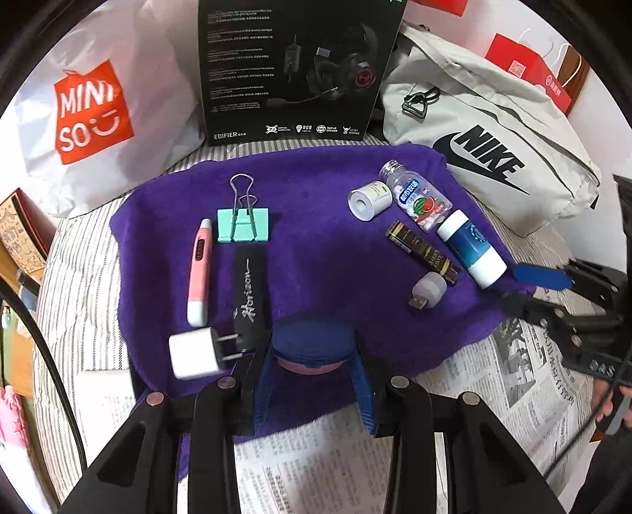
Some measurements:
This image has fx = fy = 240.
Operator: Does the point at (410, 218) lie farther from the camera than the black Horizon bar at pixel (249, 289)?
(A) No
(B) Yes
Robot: (B) Yes
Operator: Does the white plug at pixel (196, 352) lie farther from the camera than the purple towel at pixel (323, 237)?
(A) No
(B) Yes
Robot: (A) No
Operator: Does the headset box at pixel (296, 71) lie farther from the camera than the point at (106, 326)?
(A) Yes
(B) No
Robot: (A) Yes
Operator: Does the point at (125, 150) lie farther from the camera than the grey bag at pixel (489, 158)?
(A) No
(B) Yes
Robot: (A) No
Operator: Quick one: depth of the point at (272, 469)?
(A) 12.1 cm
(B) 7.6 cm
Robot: (A) 12.1 cm
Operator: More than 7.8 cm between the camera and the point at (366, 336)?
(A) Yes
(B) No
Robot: (A) Yes
